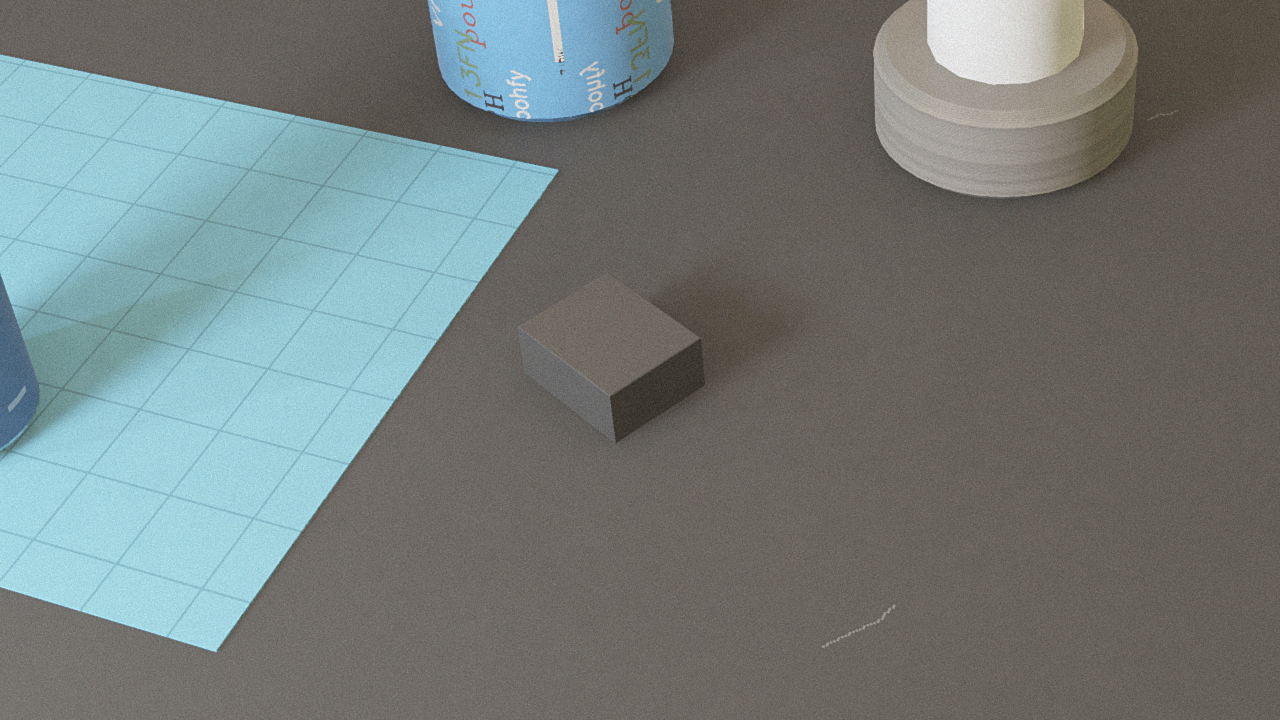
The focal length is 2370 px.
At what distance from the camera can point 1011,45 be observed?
73.2 cm

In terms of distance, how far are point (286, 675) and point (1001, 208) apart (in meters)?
0.275

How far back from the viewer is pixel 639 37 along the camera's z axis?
2.598 feet

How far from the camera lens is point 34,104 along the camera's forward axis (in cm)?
83.8

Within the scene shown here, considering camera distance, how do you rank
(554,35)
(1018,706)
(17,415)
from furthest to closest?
(554,35), (17,415), (1018,706)

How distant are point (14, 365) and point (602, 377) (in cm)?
17.3

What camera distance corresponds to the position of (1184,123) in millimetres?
777

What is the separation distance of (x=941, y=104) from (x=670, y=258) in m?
0.097

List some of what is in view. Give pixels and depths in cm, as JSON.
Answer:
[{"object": "block", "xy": [612, 356], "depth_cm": 68.7}]

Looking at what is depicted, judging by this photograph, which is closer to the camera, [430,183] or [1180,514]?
[1180,514]

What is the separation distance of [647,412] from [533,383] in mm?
40

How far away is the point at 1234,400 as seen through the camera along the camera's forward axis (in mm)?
680

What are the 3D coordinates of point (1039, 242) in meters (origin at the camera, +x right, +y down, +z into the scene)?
(0.125, -0.037, 0.738)

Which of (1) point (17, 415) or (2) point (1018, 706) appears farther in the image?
(1) point (17, 415)

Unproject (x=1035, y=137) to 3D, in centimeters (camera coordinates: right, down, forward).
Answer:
(12.3, -6.9, 73.4)

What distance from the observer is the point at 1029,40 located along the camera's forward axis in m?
0.731

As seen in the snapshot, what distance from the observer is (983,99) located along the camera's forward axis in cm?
73.7

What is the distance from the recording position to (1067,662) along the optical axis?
0.614 meters
